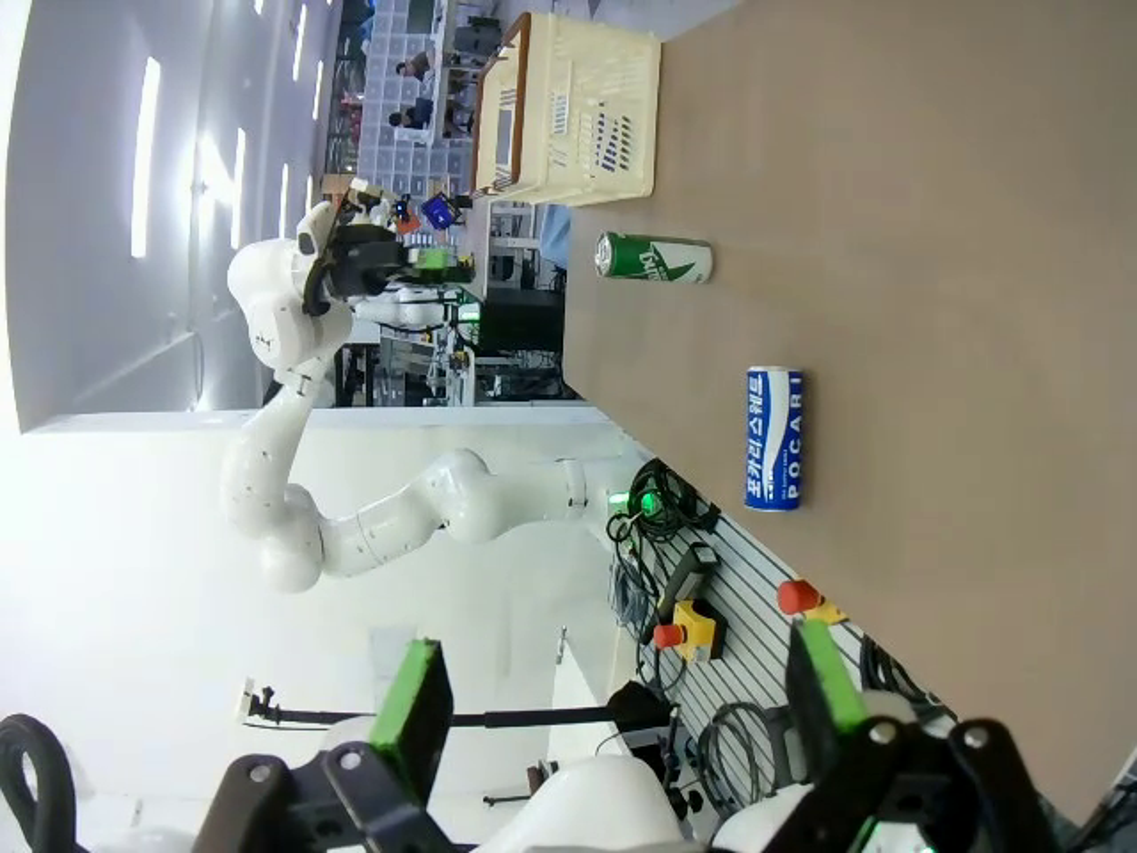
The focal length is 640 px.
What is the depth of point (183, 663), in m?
1.891
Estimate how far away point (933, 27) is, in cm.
36.3
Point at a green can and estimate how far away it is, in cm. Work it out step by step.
Pixel: (652, 258)
Opposite edges: (652, 281), (655, 237)
Span in the image = √((655 - 652)² + (281 - 237)²) = 44 px
Actual span ≈ 5.2 cm
Depth = focal length × actual span / span in the image = 640 × 5.2 / 44 = 75.6 cm
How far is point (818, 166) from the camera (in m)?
0.527
